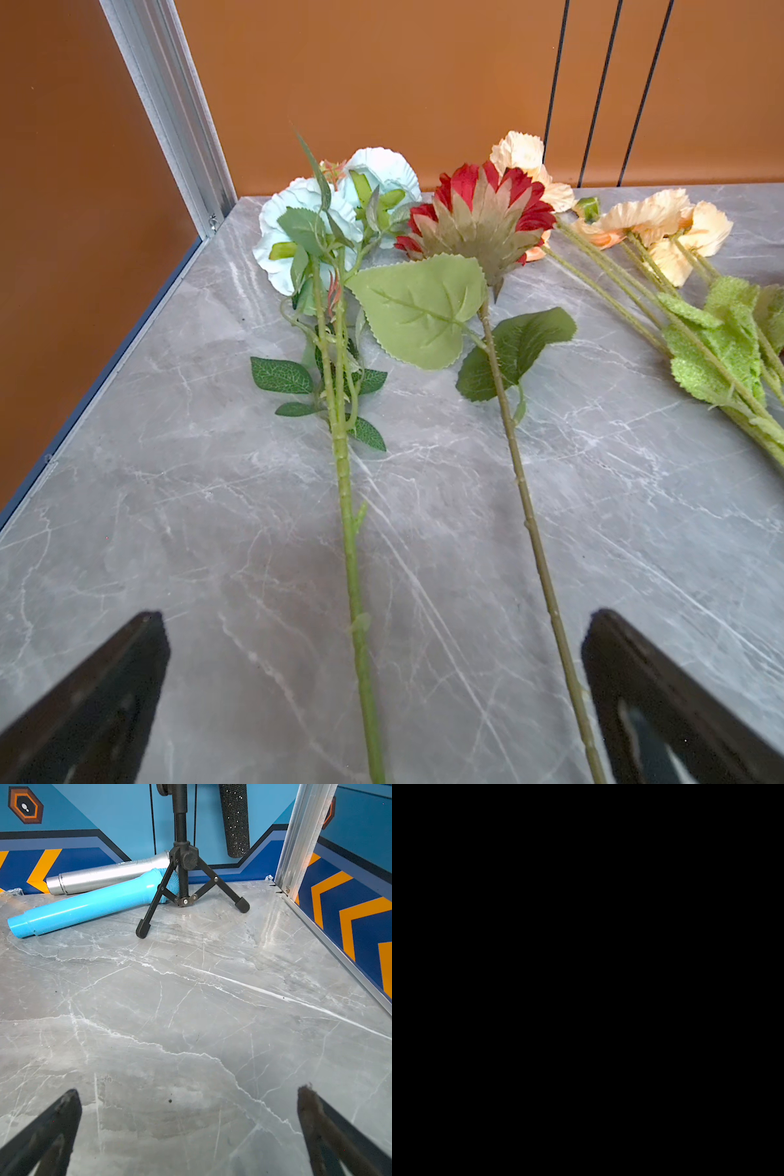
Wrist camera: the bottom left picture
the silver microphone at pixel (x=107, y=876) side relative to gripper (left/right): left
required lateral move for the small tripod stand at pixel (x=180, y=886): left
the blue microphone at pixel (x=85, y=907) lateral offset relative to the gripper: 14.6 centimeters left
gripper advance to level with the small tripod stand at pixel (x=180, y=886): 29.2 centimeters
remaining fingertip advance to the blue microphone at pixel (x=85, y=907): 24.9 centimeters
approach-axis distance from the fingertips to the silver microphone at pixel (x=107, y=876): 34.3 centimeters
